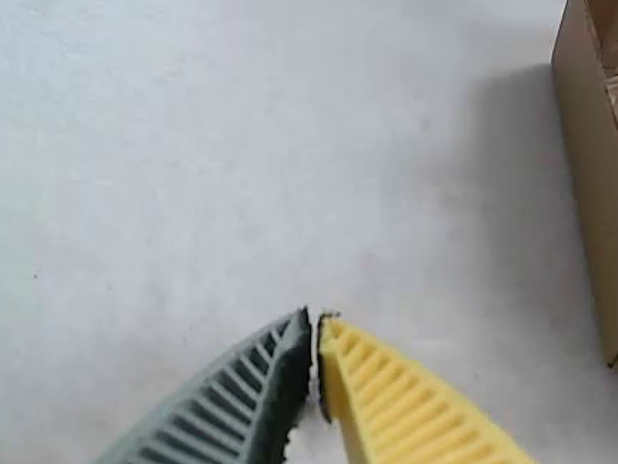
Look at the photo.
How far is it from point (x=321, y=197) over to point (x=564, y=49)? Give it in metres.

Approx. 0.133 m.

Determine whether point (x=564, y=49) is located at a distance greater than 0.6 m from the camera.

No.

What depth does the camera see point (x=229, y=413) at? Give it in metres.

Approx. 0.100 m.

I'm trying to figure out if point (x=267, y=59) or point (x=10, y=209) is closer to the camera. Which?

Point (x=10, y=209).

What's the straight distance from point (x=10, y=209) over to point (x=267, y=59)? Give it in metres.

Approx. 0.130 m.

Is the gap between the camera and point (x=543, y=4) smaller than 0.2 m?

No.

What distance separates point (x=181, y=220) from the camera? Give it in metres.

Approx. 0.247 m.

